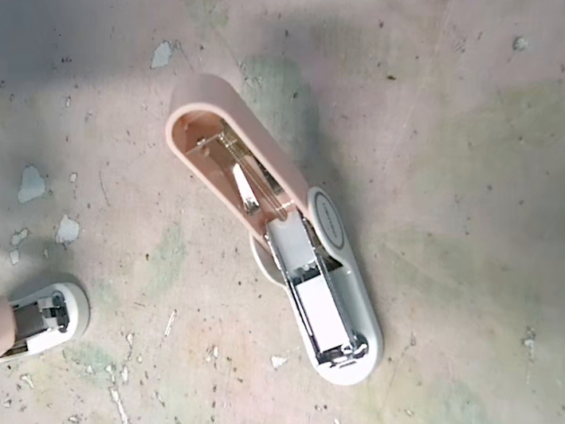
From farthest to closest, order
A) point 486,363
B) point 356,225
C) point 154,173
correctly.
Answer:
point 154,173
point 356,225
point 486,363

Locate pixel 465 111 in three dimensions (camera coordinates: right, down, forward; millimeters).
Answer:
(62, -31, 190)

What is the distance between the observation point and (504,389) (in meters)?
0.179

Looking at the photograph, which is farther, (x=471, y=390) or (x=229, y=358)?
(x=229, y=358)

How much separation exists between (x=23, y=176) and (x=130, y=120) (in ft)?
0.253

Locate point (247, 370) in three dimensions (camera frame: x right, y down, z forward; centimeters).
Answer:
(-1.5, 6.2, 21.9)

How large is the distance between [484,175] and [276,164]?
70 mm

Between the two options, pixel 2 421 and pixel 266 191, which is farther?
pixel 2 421

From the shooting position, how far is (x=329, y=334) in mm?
191

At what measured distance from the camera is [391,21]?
0.202m

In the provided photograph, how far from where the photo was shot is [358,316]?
19.2cm

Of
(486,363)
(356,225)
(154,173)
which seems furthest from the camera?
(154,173)

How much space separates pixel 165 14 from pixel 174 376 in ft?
0.500

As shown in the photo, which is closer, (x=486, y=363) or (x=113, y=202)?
(x=486, y=363)

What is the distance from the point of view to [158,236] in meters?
0.241

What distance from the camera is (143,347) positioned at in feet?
0.794

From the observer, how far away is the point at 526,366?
0.177 m

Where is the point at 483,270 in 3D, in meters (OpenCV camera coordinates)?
(0.067, 0.019, 0.184)

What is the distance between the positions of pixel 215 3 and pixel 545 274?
163 mm

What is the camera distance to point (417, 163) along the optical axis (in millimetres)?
195

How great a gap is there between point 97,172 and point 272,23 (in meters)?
0.108

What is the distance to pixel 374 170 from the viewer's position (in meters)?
0.201

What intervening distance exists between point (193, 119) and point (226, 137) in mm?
12
